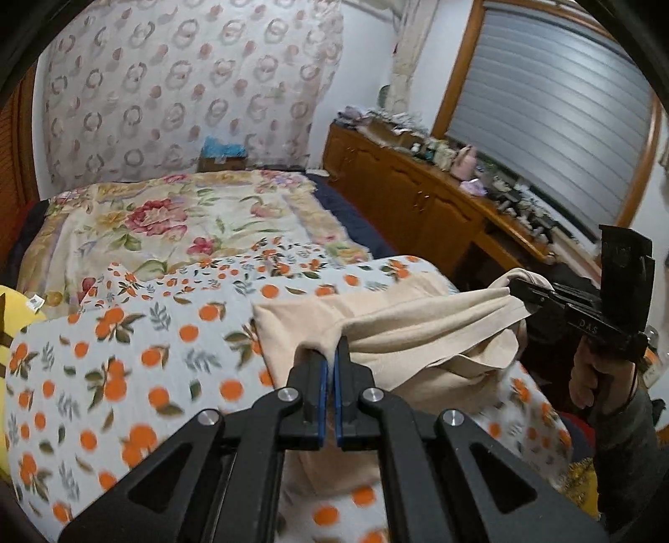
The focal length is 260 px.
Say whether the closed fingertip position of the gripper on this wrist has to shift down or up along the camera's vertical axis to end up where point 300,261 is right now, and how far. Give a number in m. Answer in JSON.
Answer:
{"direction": "up", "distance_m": 0.079}

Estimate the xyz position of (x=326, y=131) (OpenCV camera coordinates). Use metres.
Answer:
(-0.051, -1.275, 1.983)

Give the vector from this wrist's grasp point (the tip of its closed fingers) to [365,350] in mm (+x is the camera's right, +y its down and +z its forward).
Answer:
(17, 3, -2)

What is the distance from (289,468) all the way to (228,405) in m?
0.08

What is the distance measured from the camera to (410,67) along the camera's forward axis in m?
1.47

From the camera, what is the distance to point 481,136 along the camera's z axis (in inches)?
54.46

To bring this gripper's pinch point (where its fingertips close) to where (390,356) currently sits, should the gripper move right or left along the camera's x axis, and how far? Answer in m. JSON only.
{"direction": "right", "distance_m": 0.030}

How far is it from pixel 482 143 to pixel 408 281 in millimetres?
1673

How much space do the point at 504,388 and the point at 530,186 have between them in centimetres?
156.1

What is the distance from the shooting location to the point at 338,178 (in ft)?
6.67

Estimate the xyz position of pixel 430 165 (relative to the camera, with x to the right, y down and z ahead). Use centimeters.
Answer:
(64.2, -74.3, 149.5)

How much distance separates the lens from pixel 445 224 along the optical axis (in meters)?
1.29

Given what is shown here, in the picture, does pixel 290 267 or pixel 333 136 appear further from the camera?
pixel 333 136

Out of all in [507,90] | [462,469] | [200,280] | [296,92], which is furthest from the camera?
[296,92]

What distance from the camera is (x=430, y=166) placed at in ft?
4.86

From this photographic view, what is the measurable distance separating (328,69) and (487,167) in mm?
1401

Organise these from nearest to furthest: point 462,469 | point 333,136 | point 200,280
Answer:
point 462,469 < point 200,280 < point 333,136

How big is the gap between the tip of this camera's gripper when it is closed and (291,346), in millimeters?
118

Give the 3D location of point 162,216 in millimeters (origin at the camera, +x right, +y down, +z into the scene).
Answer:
(-647, -234, 801)

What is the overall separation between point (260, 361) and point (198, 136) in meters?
1.88

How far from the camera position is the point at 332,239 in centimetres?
94.5

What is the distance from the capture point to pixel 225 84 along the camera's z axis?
1.31 m

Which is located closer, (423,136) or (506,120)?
(506,120)

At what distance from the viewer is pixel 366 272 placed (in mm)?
378

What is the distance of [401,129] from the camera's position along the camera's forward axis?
1.46m

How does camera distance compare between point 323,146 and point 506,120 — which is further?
point 323,146

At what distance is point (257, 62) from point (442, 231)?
1.71 m
